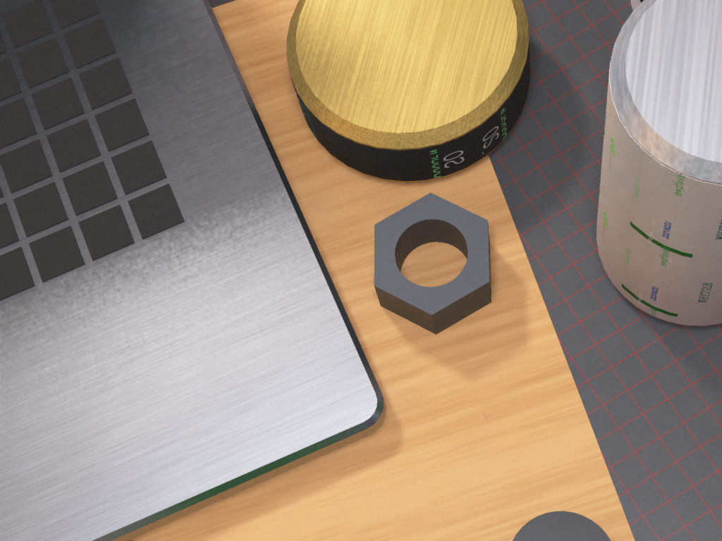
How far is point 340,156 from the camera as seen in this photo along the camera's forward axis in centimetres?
51.7

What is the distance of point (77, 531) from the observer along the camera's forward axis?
0.476 metres

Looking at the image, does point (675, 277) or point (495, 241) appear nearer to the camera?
point (675, 277)

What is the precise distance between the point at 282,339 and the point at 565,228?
0.106 metres

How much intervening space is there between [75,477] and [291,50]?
6.45 inches

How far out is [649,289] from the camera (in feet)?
1.537

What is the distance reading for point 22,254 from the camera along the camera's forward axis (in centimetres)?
51.4

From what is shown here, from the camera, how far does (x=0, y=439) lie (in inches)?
19.33

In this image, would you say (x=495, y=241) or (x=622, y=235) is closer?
(x=622, y=235)

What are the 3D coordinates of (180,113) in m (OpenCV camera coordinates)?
(-0.065, -0.057, 0.528)

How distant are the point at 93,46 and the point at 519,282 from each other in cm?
18.2

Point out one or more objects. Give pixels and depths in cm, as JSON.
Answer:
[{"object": "can", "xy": [410, 81], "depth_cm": 49.6}]

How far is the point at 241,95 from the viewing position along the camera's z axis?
1.732 ft

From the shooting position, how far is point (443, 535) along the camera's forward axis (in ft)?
1.553

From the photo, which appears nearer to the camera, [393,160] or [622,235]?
[622,235]

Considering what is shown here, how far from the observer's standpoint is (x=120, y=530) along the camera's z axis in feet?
1.558

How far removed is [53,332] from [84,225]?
0.132ft

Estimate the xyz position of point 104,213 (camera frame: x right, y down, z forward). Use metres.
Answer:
(-0.091, -0.020, 0.516)
